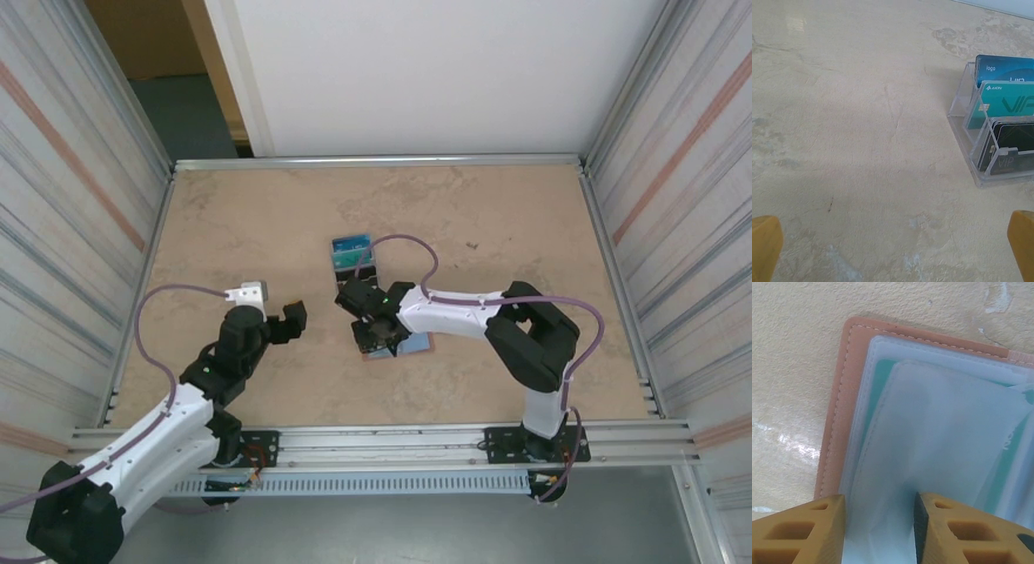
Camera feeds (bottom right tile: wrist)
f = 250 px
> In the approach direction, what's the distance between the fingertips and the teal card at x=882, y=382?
Looks like 2.3 cm.
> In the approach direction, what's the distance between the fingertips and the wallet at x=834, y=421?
Looks like 2.2 cm.
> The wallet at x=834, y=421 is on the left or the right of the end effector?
left
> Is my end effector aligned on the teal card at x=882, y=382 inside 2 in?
Yes.
